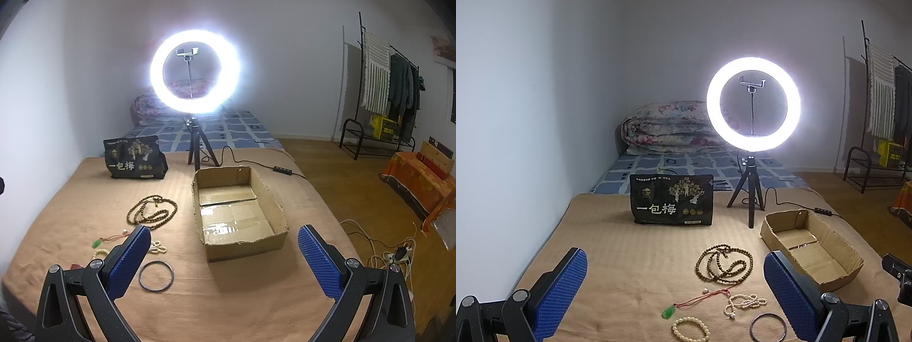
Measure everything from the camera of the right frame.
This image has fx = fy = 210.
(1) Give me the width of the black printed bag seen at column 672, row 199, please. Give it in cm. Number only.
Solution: 14.4
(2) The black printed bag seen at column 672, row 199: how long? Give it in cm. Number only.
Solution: 23.2
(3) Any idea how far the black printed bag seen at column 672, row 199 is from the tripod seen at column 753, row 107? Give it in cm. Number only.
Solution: 33.3
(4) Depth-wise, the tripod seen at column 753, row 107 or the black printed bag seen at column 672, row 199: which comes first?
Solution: tripod
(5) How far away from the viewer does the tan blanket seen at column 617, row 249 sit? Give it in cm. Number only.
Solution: 51.0
